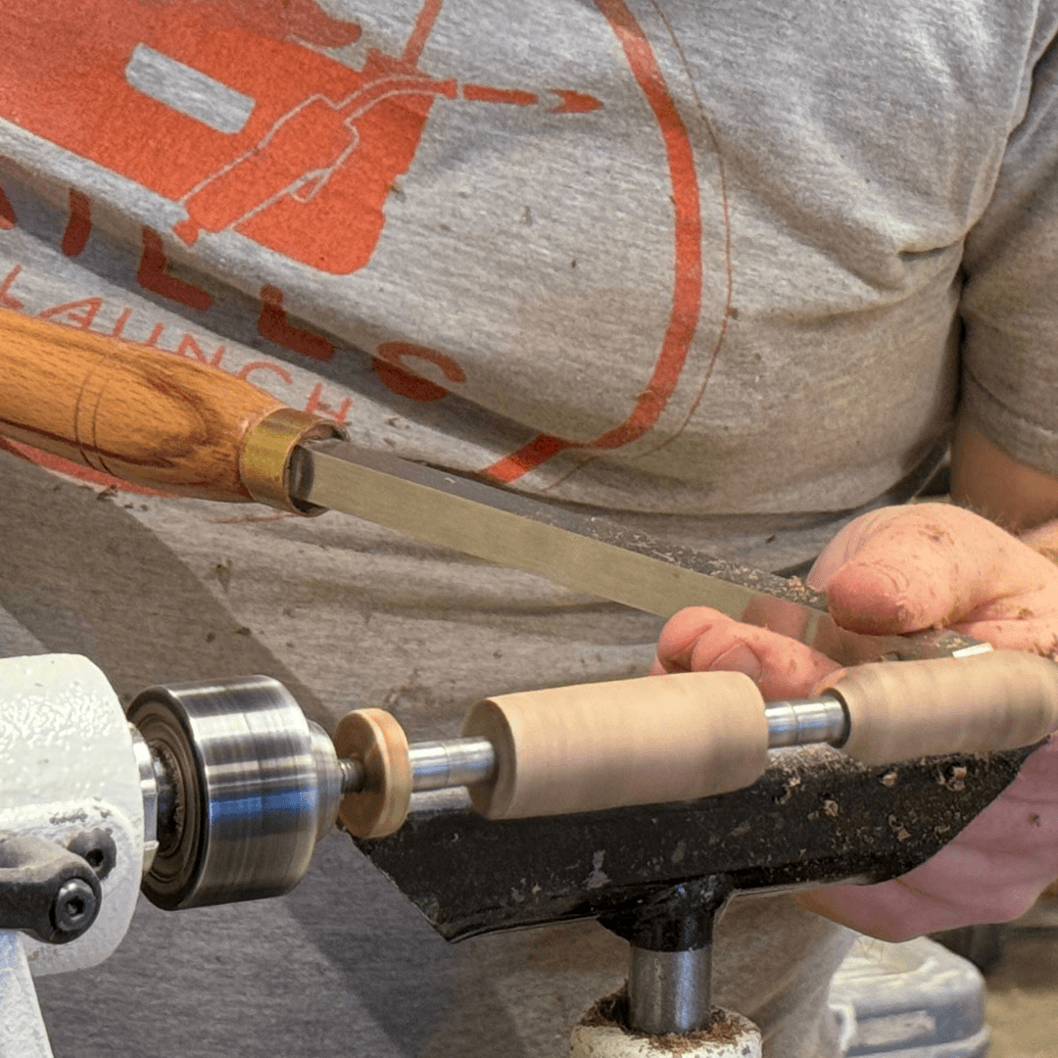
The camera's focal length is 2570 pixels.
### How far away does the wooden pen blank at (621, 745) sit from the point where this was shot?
48.0 cm

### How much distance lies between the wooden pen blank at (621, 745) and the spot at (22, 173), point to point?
26.5 cm

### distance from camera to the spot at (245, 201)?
65.4 cm

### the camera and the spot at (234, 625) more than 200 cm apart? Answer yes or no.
No

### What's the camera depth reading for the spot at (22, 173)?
64.3 cm

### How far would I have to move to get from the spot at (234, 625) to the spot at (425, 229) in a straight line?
12.1 cm

